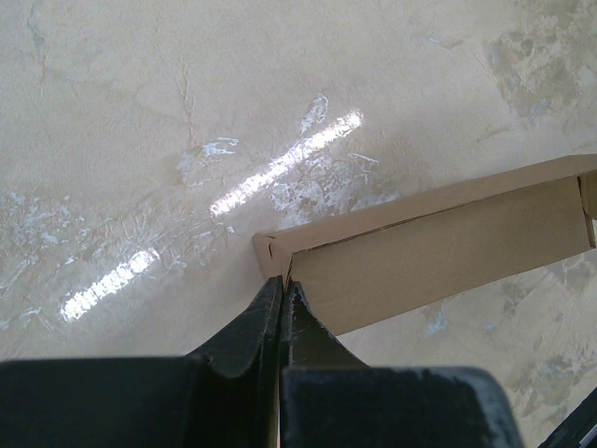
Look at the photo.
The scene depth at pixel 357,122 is 27.6 cm.
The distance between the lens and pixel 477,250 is 18.9 cm.
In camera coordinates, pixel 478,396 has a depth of 3.1 cm.
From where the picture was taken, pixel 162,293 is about 24.4 cm away.
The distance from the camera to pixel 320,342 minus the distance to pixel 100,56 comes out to -15.7 cm.
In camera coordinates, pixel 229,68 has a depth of 25.8 cm.
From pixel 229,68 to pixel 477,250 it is 20.2 cm.
